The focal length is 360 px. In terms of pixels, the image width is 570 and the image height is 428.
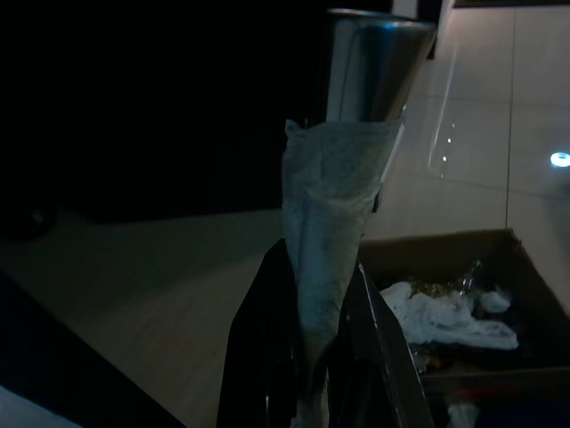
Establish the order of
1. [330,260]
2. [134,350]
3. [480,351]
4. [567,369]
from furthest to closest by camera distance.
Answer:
[134,350], [480,351], [567,369], [330,260]

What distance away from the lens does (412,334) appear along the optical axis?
68.3 cm

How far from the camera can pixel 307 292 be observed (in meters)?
0.066

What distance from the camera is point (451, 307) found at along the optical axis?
0.700 m

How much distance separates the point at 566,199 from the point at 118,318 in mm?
1332

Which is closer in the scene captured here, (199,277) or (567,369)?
(567,369)

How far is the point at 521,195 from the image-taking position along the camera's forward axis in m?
1.080

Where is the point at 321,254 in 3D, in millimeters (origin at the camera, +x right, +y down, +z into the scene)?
(7, 7, 63)

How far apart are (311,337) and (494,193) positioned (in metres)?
1.231

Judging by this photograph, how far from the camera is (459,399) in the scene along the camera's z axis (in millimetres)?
703

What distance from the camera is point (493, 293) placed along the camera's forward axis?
2.407 feet

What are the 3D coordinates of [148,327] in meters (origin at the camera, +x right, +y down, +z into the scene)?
(-0.355, 0.295, 0.938)

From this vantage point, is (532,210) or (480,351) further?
(532,210)

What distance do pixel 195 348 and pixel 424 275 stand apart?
0.590m

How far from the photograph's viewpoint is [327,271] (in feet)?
0.210

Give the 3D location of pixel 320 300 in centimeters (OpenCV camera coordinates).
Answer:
(0.7, 1.6, 6.6)

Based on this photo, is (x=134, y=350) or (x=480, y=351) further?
(x=134, y=350)

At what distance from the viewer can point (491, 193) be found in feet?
3.623

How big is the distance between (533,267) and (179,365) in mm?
812

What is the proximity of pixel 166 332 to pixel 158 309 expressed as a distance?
7.9 cm

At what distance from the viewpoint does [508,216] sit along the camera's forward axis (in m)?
1.031

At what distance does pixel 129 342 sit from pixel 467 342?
0.788m

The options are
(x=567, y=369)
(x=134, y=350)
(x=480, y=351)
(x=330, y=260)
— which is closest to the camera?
(x=330, y=260)
